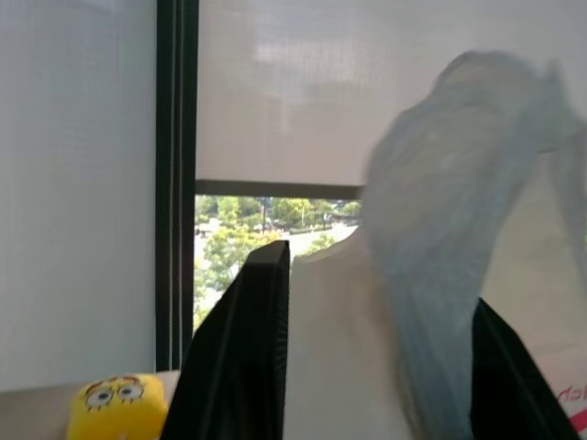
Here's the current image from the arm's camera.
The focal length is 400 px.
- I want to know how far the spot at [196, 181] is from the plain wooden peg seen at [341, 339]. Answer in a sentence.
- There isn't a plain wooden peg in this view.
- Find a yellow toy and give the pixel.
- [116, 414]
